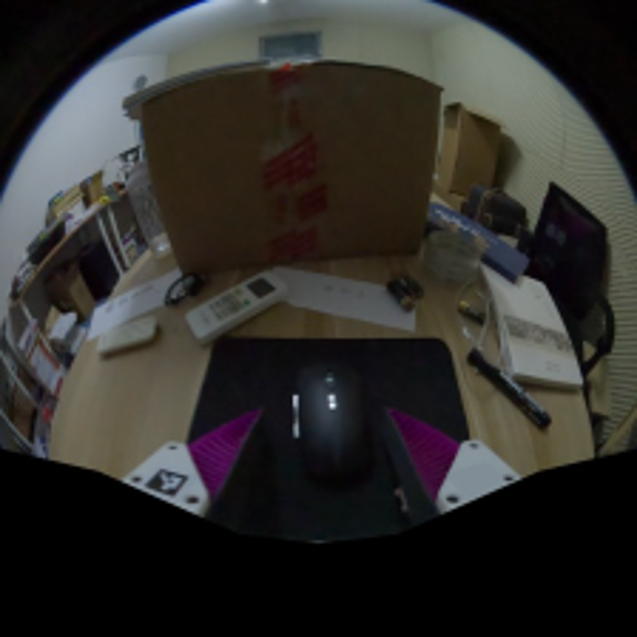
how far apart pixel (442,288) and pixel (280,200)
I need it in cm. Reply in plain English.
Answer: It comes to 26.4 cm.
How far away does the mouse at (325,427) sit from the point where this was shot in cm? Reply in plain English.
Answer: Roughly 16.2 cm.
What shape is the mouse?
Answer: The mouse is a rounded, elongated oval.
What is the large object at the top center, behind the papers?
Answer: It is a cardboard box with red-printed tape on it.
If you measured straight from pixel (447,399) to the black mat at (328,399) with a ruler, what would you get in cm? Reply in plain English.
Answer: The distance is about 12.2 cm.
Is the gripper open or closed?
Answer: It is open.
